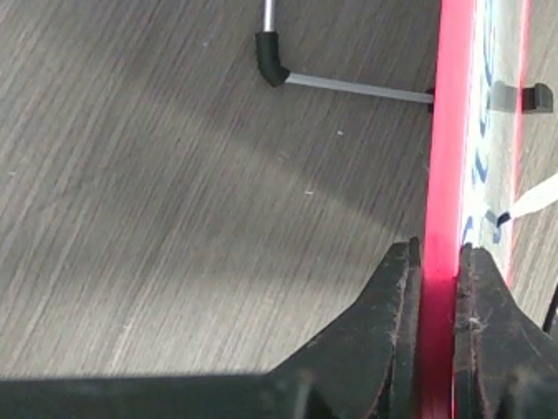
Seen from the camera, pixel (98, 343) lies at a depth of 32.7 cm.
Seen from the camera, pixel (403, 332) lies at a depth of 9.7 cm.
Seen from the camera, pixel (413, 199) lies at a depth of 38.2 cm.
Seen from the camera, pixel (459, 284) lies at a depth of 11.6 cm.
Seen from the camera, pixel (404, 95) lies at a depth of 37.5 cm.
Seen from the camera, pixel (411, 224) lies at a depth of 38.2 cm.
